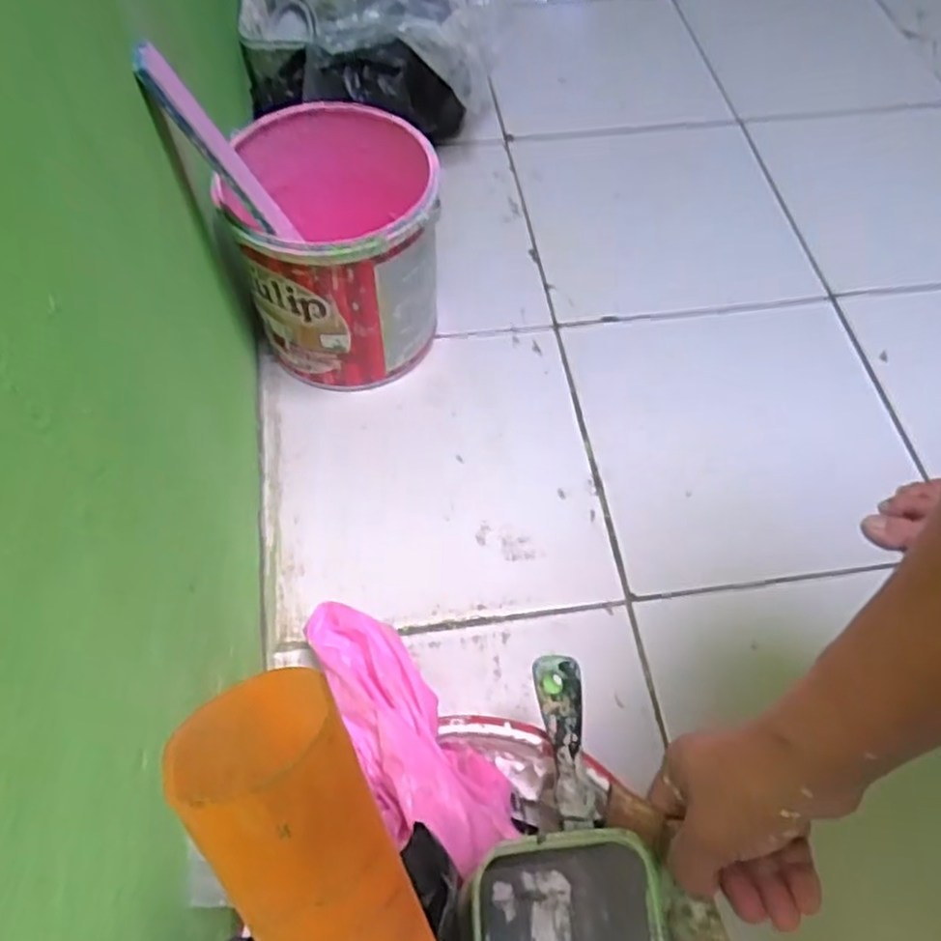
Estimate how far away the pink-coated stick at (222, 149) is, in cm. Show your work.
Edges: (136, 46), (288, 242)
Real size ≈ 17.7 cm
Apparent size = sqrt((288 - 136)^2 + (242 - 46)^2) = 248 px
Focal length ≈ 720 px
Depth = focal length * real size / apparent size = 720 * 17.7 / 248 = 51.4 cm
